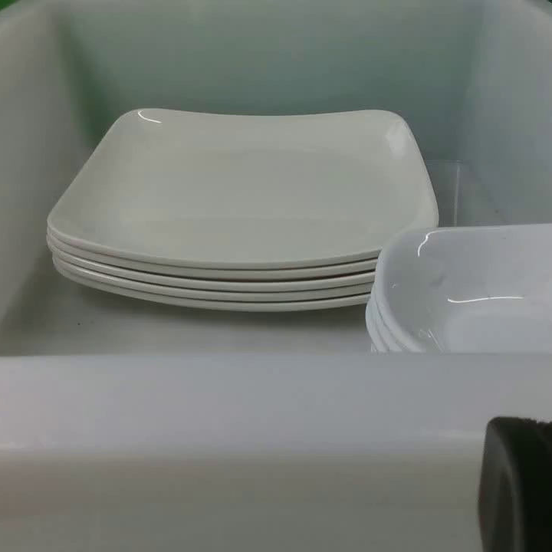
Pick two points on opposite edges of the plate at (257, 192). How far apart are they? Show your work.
Physical size ≈ 23.6 cm
Opposite edges: (69, 188), (433, 190)
Apparent size = √((433 - 69)² + (190 - 188)²) = 364 px
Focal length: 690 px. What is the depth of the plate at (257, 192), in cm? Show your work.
Distance from the camera = focal length · physical size / apparent size = 690 · 23.6 / 364 = 44.7 cm
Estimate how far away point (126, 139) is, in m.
0.526
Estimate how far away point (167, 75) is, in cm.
58.7
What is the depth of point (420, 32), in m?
0.565
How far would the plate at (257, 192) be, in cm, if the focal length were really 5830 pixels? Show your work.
Distance from the camera = focal length · physical size / apparent size = 5830 · 23.6 / 364 = 378.0 cm
